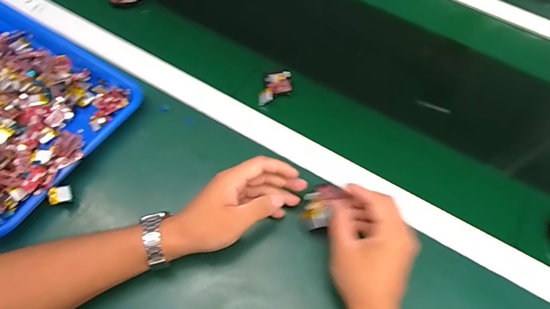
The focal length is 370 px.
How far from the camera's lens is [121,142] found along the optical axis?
0.452m

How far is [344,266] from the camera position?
35.2cm

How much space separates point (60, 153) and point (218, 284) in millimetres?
238

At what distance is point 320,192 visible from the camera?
409mm

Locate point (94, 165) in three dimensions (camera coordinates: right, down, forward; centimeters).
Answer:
(-21.8, 1.3, 43.7)

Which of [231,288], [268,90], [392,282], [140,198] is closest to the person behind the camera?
[392,282]

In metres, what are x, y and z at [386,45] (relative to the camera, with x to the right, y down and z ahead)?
(0.242, -0.237, 0.795)

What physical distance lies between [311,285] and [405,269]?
0.348 ft

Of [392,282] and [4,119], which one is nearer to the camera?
[392,282]

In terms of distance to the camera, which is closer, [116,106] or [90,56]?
[116,106]

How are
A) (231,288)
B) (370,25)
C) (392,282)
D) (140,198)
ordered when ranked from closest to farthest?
(392,282), (231,288), (140,198), (370,25)

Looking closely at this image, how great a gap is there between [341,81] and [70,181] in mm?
596

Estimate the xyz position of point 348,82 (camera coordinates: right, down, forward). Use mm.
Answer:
(167, -164, 832)

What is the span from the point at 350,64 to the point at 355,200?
1.610 feet

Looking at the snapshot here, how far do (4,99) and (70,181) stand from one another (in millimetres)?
148

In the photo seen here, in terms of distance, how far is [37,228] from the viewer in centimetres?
40.7

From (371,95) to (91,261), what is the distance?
700 mm

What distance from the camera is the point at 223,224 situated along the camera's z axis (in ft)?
1.176

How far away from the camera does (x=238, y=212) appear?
0.365 metres

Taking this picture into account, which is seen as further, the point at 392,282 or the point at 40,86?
the point at 40,86

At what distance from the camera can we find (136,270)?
36.4 centimetres

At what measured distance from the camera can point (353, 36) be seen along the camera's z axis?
766mm

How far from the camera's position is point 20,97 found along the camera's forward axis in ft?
1.490
